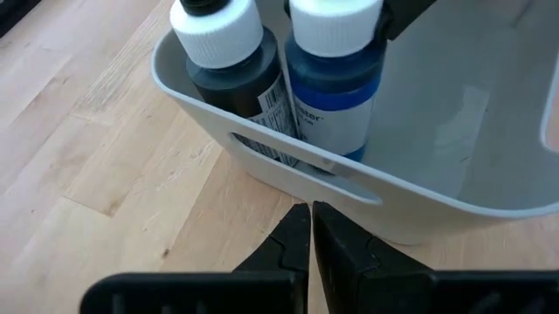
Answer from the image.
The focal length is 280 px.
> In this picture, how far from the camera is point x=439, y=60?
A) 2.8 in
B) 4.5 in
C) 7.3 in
C
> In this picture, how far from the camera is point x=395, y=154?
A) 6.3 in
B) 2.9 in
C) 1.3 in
A
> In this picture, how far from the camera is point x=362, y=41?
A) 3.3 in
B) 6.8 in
A
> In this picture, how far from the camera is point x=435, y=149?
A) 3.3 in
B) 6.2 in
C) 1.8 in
B
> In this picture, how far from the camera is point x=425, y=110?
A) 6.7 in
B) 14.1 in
A
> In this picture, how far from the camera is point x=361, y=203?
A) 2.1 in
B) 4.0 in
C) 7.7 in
B
